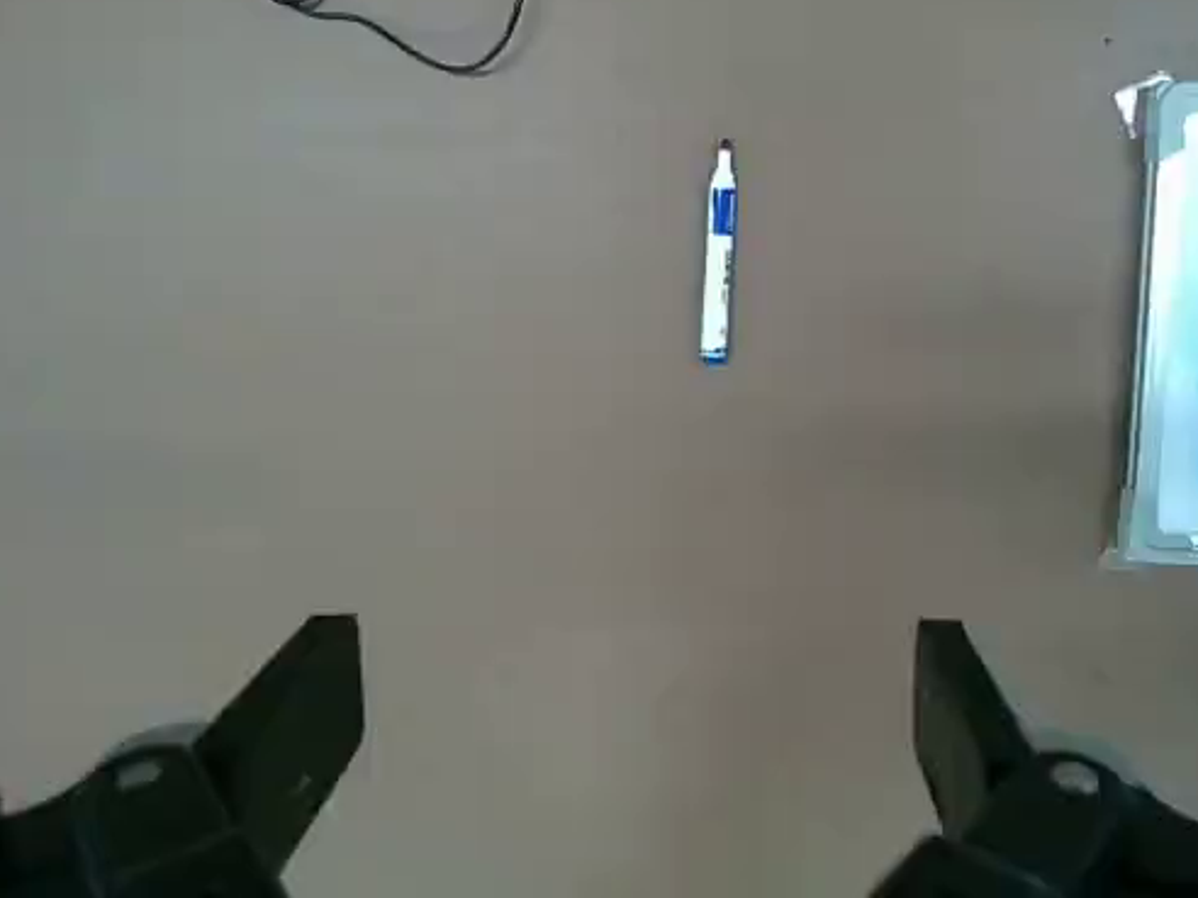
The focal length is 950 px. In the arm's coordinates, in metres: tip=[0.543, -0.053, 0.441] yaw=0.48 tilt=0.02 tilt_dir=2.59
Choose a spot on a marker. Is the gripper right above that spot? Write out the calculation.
Marker: pixel (724, 186)
Where the gripper would land: (700, 332)
Gap right in the image ≈ 0.016 m
Gap up in the image ≈ 0.091 m
Image right, in the arm's axes = (cos(yaw), sin(yaw)) = (cos(0.48), sin(0.48)) = (0.887, 0.462)
Image up, in the arm's axes = (-sin(yaw), cos(yaw)) = (-0.462, 0.887)
Move = gap right × image right + gap up × image up = 0.016 × (0.887, 0.462) + 0.091 × (-0.462, 0.887) = (-0.028, 0.088) m
New position = tip + move = (0.543, -0.053) + (-0.028, 0.088) = (0.515, 0.035) m
Distance to move = √((-0.028)² + 0.088²) = 0.092 m
Lined up (within 0.02 m)? 0.092 ≥ 0.02, so no
